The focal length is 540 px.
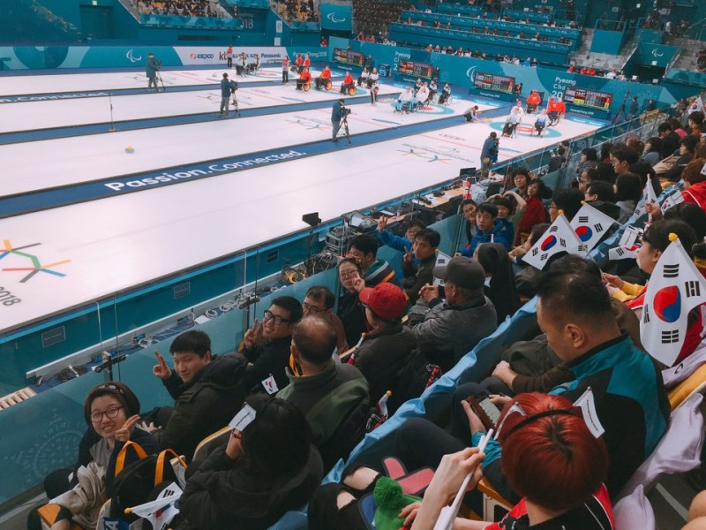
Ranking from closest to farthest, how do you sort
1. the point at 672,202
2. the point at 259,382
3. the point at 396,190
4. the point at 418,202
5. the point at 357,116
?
the point at 259,382 < the point at 672,202 < the point at 418,202 < the point at 396,190 < the point at 357,116

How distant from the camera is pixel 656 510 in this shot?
2.36 metres

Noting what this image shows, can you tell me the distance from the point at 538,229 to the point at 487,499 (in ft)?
12.1

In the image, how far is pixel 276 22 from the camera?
30.5 meters

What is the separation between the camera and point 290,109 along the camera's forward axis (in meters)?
18.4

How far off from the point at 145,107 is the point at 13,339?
1430 cm

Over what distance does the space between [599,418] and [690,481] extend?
857 mm

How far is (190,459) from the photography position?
9.60 feet

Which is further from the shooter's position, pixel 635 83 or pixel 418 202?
pixel 635 83

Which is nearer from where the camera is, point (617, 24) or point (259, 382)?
point (259, 382)

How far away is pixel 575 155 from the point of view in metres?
10.5

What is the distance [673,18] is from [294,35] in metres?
20.9

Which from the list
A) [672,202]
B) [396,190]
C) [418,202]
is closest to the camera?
[672,202]

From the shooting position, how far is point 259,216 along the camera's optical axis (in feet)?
31.2

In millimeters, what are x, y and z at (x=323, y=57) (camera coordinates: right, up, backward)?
(-1679, 11753, -30797)

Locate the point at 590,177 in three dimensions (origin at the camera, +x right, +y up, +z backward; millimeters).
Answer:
(3185, 1164, -7262)

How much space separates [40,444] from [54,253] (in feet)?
15.8

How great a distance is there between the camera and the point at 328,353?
104 inches

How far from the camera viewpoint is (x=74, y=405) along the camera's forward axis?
352 cm

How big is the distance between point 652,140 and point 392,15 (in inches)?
1177

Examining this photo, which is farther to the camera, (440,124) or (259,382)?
(440,124)

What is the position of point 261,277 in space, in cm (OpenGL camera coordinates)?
(-84, -12, -500)

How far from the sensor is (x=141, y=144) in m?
12.9
